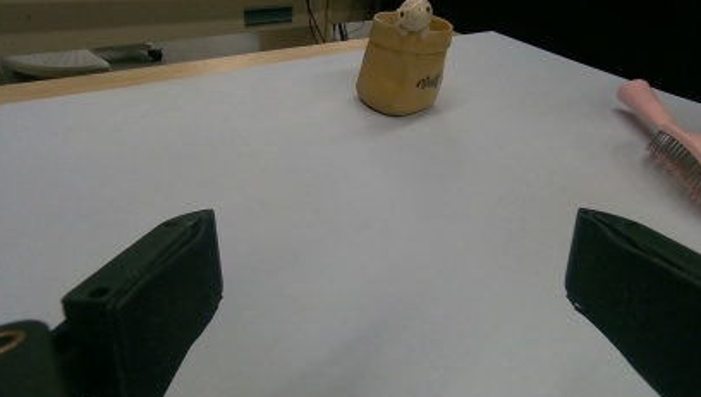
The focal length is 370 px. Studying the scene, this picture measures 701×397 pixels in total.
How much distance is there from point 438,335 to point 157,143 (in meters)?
0.240

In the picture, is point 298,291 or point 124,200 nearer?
point 298,291

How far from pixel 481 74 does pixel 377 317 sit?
40.0 cm

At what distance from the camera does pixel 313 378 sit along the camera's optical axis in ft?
0.514

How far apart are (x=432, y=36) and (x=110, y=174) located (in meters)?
0.268

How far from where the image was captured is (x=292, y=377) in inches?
6.15

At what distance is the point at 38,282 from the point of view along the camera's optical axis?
0.180 metres

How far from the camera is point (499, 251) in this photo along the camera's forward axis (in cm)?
22.9

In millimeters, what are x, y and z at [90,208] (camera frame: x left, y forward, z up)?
(155, 222, -6)

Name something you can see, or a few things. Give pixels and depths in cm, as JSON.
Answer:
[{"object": "brush", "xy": [676, 150], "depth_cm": 31.6}, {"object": "cup", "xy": [402, 67], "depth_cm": 32.7}]

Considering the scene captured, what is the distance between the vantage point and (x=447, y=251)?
0.735 ft

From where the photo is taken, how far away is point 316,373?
159mm

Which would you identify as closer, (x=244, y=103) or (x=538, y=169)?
(x=538, y=169)

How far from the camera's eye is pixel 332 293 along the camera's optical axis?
192mm

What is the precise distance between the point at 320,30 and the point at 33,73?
1.167 meters

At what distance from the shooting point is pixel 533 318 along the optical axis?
7.56 inches

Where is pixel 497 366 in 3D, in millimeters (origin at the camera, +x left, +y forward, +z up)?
(-68, 169, -77)

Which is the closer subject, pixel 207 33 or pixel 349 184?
pixel 349 184
